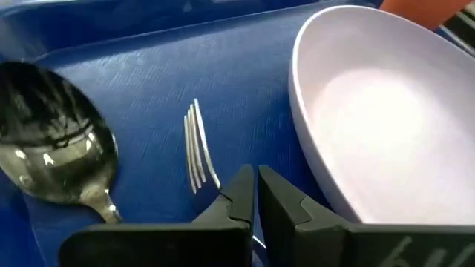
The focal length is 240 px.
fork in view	yes
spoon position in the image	(55, 151)
